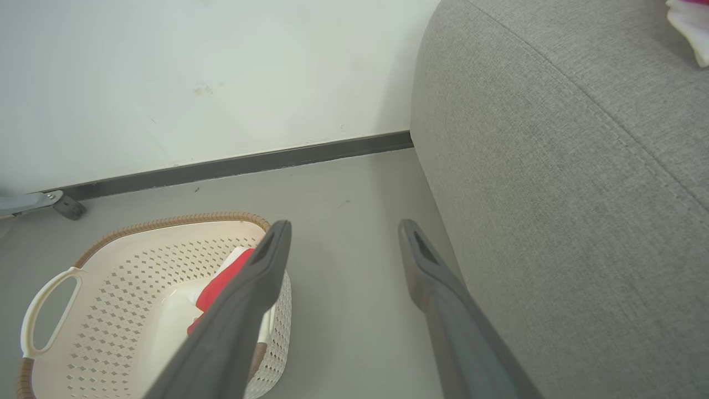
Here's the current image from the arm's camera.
**Question:** If I'm looking through this camera, how far away is point [543, 280] (inches)? Round it. Don't use digits.
**Answer:** seven inches

**Question:** Compute the norm of the vector from the seat at [553, 194] to the basket at [140, 230]. (Unit: inches) Round it. Don't use digits.
**Answer:** nineteen inches

**Question:** How far apart are point [543, 280] and point [257, 296] in real space, point to point (inches)? Round it. Don't use digits.
**Answer:** seven inches

**Question:** I need to know if the seat at [553, 194] is closer than 4 inches to the camera. Reply YES or NO.
**Answer:** NO

**Question:** Camera distance of the basket at [140, 230] (inches)? Round it. Don't use digits.
**Answer:** fifteen inches

